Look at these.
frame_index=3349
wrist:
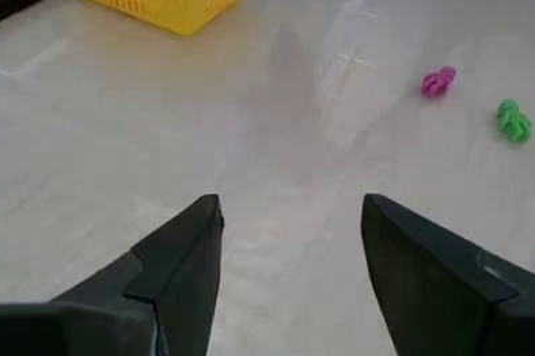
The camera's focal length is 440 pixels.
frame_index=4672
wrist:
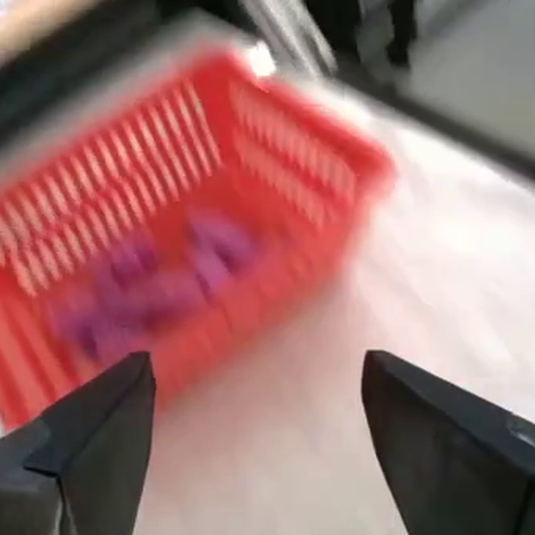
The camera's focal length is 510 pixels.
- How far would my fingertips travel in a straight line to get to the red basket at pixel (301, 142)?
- about 0.116m
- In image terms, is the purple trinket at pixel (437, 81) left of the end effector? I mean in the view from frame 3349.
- no
